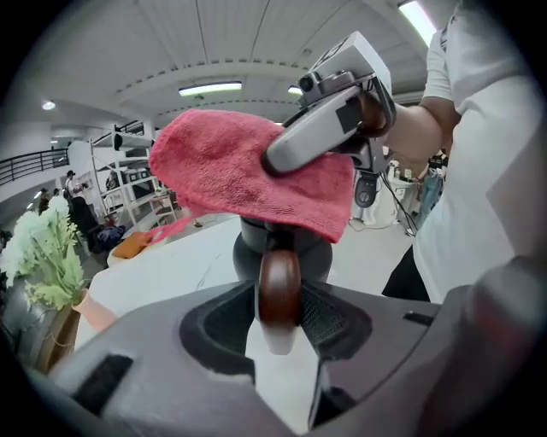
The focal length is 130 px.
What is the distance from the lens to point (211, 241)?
1.454 ft

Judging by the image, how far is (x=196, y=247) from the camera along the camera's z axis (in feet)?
1.355

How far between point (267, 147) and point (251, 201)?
47 mm

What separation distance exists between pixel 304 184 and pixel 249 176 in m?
0.047

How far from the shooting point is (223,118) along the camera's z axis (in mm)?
84

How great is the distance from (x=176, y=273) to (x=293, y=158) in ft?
1.351

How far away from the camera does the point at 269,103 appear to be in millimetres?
3390

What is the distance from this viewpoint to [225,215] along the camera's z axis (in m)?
2.556

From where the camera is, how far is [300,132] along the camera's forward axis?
0.092 m

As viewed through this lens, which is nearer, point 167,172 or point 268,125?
point 167,172

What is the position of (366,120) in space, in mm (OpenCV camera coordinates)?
(108, -113, 110)

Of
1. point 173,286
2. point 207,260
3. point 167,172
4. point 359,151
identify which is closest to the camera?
point 167,172

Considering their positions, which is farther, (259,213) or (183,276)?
(183,276)

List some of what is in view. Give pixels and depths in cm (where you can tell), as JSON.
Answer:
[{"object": "pink cloth", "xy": [239, 174], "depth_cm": 9.7}, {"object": "dark grey kettle", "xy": [314, 253]}]

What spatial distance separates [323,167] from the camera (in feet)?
0.363

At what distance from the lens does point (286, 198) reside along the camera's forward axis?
0.104 metres

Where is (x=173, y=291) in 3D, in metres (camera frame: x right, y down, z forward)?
(-0.246, 0.185, 0.246)

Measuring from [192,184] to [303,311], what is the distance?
116 mm
